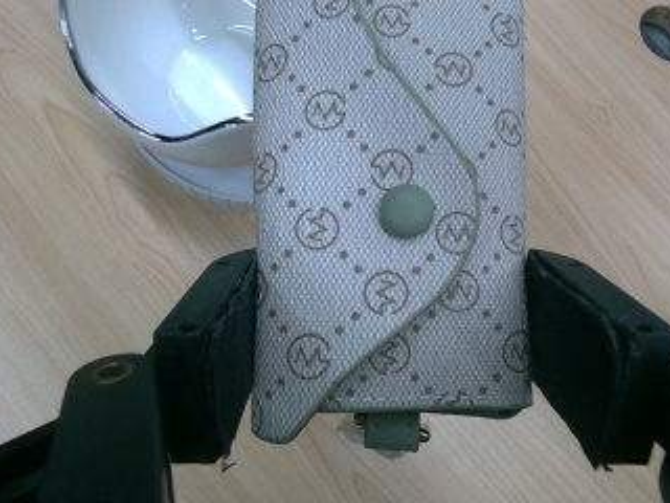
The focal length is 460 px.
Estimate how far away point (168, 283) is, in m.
0.248
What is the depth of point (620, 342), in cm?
6.3
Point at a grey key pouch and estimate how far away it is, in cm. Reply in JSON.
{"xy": [388, 198], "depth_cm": 7.7}
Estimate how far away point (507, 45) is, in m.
0.087
